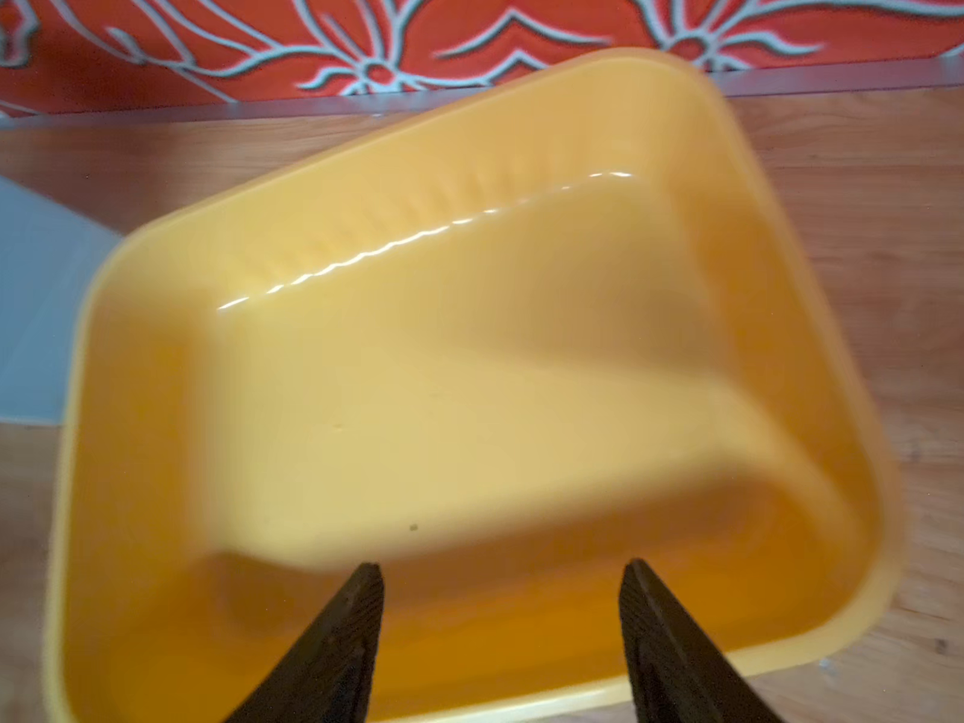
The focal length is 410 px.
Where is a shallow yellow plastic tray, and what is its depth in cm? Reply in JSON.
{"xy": [481, 357], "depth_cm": 24.4}
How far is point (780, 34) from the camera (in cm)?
25.6
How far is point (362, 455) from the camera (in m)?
0.248
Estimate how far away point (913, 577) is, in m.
0.183
